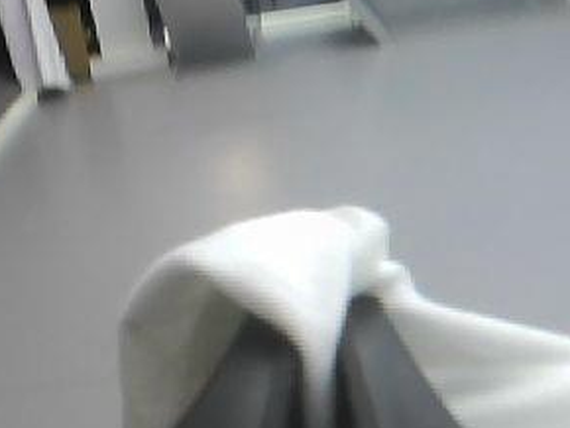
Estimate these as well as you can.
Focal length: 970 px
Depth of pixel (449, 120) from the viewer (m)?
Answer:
3.87
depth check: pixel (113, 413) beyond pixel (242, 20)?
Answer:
No
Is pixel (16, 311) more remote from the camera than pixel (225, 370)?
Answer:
Yes
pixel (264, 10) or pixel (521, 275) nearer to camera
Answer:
pixel (521, 275)
